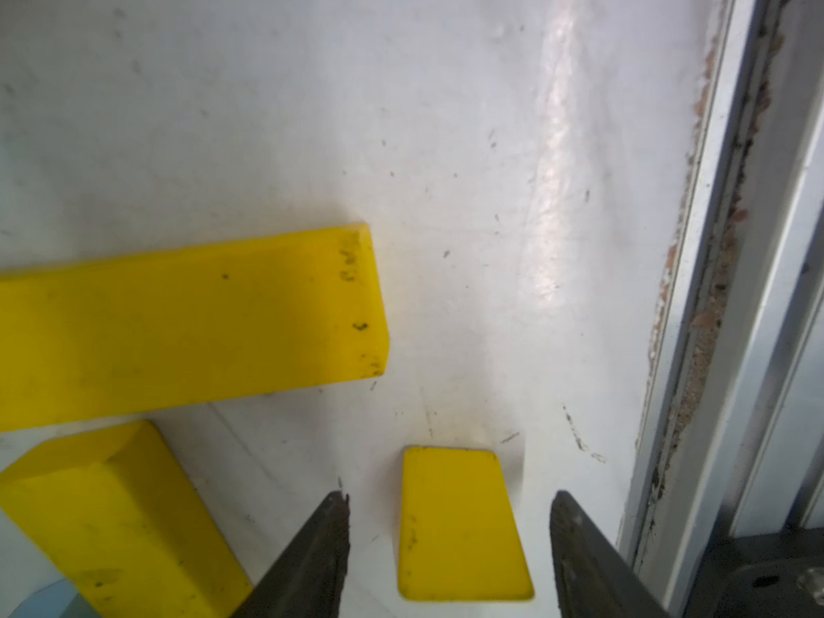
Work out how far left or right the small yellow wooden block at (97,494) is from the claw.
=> 80 mm left
